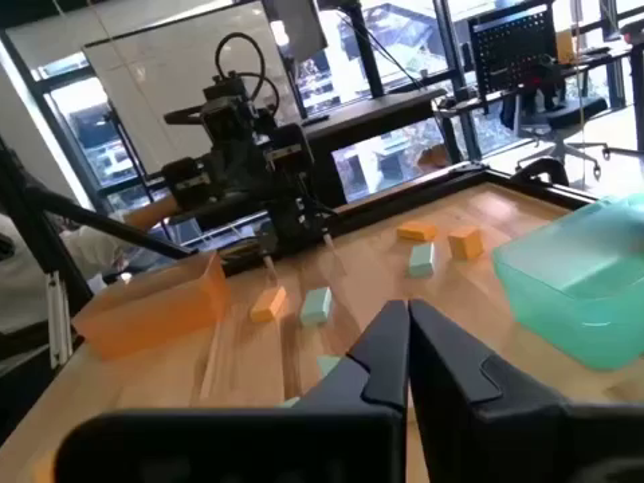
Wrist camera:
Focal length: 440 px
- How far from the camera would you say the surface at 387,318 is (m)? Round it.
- around 0.09 metres
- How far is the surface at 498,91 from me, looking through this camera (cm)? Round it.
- around 230 centimetres
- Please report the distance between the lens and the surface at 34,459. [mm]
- around 451 millimetres
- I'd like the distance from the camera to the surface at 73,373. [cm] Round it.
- around 61 centimetres
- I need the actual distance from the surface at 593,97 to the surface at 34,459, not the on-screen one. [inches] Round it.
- around 145 inches
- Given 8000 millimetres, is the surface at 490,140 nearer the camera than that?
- yes
